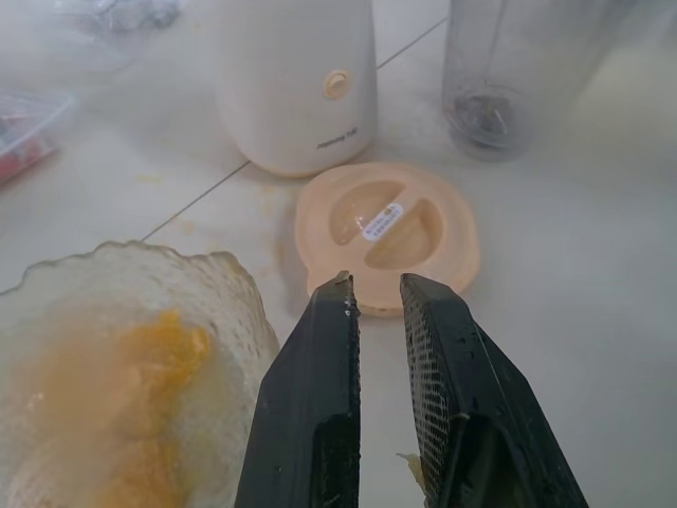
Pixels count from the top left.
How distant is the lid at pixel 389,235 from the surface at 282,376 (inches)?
9.0 in
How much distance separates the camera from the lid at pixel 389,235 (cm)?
28.8 cm
